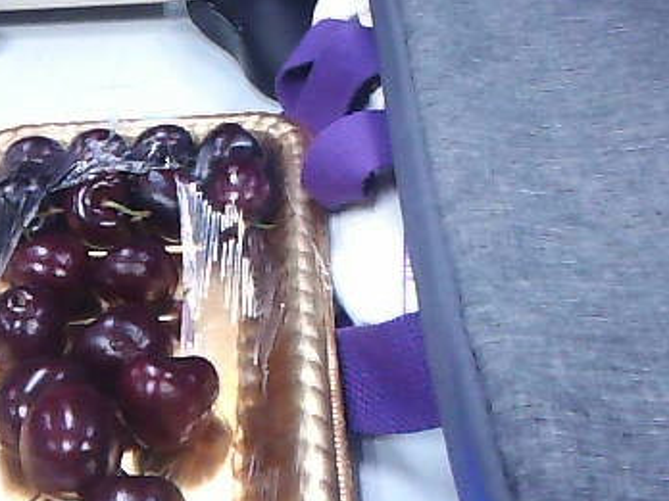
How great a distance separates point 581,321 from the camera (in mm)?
201

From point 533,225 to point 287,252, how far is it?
0.322 feet

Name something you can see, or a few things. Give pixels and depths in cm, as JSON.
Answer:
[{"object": "grey fabric case", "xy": [639, 260], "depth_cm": 21.7}, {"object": "tray", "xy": [300, 475], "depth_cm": 22.8}]

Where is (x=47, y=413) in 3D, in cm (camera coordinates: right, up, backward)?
(-7.4, -4.2, -23.0)

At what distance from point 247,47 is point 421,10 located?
0.128m

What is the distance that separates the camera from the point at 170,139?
0.330 m

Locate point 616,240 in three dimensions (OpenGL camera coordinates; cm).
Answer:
(7.2, 0.3, -22.2)

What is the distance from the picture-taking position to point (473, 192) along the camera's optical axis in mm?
237

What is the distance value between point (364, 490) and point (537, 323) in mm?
80

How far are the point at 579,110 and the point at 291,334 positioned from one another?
0.368 ft

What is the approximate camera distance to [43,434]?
0.749 ft

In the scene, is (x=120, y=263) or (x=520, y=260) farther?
(x=120, y=263)

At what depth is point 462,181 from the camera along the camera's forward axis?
0.789ft

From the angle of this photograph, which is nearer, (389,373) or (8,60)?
(389,373)

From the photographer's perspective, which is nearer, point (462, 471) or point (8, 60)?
point (462, 471)

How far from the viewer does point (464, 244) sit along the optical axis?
221 millimetres

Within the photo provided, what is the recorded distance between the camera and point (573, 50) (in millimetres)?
294

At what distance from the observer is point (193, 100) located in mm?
422
